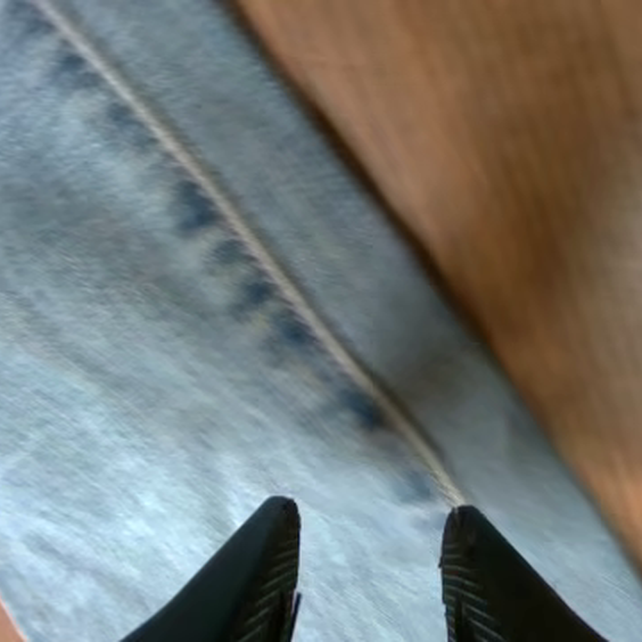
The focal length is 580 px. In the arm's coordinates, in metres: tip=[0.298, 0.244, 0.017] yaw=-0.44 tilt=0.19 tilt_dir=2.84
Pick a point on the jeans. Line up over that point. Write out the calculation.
Jeans: at (136, 339)
Going straight down, the gripper lands at: (392, 436)
Error right in the image ~ -0.054 m
Error up in the image ~ 0.016 m
Image right, in the arm's axes = (cos(yaw), sin(yaw)) = (cos(-0.44), sin(-0.44)) = (0.905, -0.426)
Image up, in the arm's axes = (-sin(yaw), cos(yaw)) = (0.426, 0.905)
Move = error right * image right + error up * image up = -0.054 * (0.905, -0.426) + 0.016 * (0.426, 0.905) = (-0.042, 0.037) m
Target = tip + move = (0.298, 0.244) + (-0.042, 0.037) = (0.256, 0.281) m
Distance to move = sqrt((-0.042)**2 + 0.037**2) = 0.056 m
Already lined up (within 0.02 m)? 0.056 >= 0.02, so no
